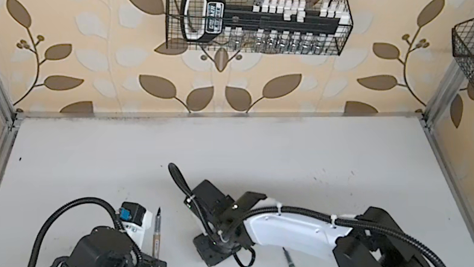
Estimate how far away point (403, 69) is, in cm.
113.6
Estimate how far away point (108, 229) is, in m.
0.570
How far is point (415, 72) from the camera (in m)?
1.145
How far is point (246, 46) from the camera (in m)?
0.892
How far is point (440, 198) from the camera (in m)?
1.075
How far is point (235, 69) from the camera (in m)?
1.140
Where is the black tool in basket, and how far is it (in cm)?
(206, 14), 84.6 cm
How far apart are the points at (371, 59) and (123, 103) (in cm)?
65.8
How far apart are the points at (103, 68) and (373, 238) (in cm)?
80.1
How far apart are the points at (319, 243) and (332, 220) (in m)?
0.034
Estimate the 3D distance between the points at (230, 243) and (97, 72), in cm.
64.4
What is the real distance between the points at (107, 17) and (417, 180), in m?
0.842
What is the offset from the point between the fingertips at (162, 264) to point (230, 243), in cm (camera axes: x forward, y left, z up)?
-2.9, -11.0, 4.1
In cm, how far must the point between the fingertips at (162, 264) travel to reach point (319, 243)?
27.9
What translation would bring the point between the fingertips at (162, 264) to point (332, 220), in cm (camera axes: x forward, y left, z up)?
-16.8, -23.1, 9.5
